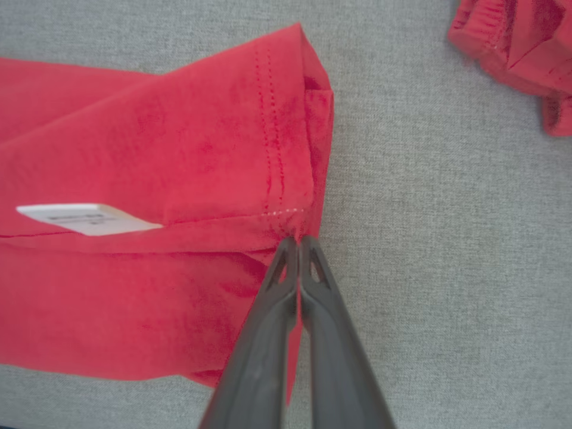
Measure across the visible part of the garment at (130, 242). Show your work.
Physical size ≈ 14.6 cm
Opposite edges: (130, 72), (130, 380)
Size in the image = 380 - 72 = 308 px
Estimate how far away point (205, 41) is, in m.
0.143
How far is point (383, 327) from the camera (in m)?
0.143
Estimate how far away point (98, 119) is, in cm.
11.3
